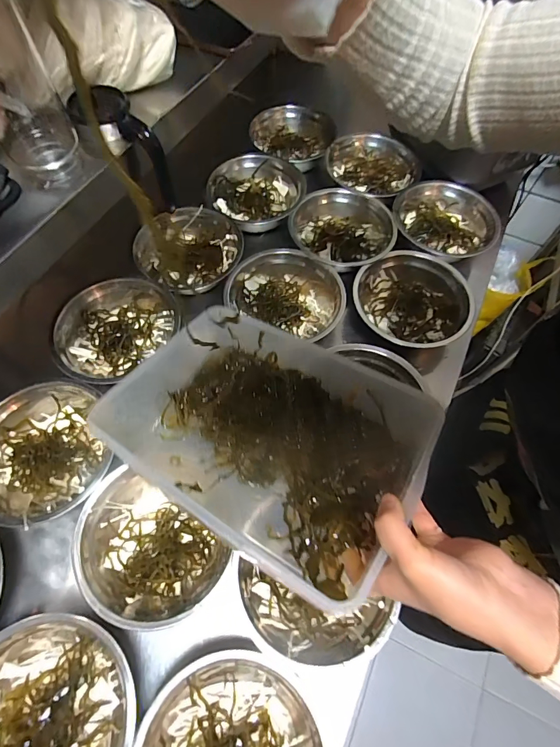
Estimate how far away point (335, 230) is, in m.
0.69
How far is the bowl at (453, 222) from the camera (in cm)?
72.8
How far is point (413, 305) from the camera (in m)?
0.62
